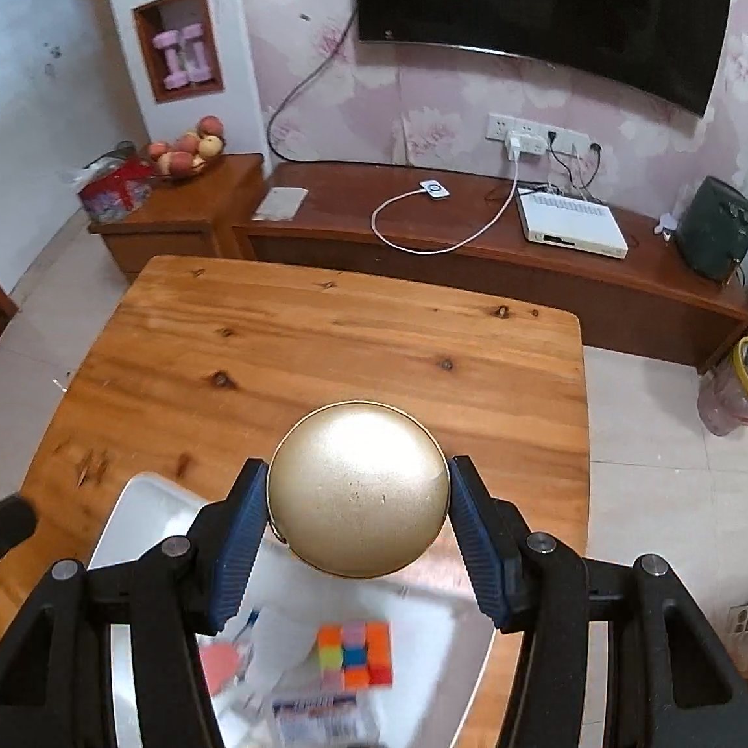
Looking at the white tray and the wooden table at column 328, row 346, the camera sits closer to the white tray.
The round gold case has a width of 5.1 cm.
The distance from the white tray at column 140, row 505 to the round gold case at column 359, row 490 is 28.3 cm.
